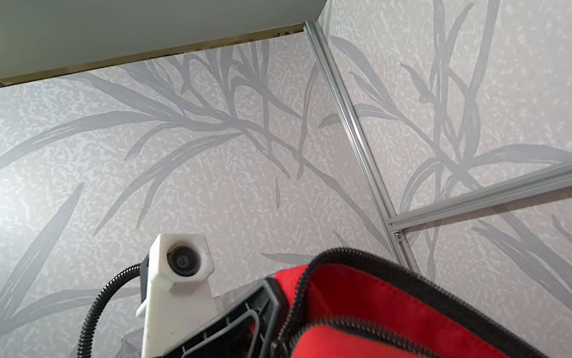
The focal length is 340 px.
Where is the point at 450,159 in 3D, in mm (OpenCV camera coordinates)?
(327, -35, 672)

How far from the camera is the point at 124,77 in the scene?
31.93 inches

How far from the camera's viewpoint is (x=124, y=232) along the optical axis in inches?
28.75

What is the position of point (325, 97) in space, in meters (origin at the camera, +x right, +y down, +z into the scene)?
(0.109, -0.204, 0.940)

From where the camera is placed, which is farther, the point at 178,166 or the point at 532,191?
the point at 178,166

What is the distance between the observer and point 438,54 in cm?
63.7

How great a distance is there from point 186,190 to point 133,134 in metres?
0.162

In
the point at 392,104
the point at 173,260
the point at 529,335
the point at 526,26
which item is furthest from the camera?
the point at 392,104

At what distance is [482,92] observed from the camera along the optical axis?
1.892ft

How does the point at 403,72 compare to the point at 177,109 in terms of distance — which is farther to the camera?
the point at 177,109

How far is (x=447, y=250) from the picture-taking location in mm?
746

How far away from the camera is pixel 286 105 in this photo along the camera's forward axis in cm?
90.2

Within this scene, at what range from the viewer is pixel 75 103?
77.0 cm

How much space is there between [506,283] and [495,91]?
33.6 cm

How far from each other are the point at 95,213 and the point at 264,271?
1.215 ft

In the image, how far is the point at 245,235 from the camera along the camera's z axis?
31.17 inches

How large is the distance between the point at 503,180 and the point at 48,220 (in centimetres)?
85.9

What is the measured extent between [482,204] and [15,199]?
881 mm

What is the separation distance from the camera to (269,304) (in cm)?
13.0

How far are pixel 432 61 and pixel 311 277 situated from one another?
642mm

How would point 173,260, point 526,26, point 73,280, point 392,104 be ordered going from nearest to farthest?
point 173,260, point 526,26, point 73,280, point 392,104

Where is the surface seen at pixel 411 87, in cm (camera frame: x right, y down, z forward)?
(26.2, -17.7, 71.9)

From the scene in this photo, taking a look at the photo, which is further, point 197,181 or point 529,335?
point 197,181
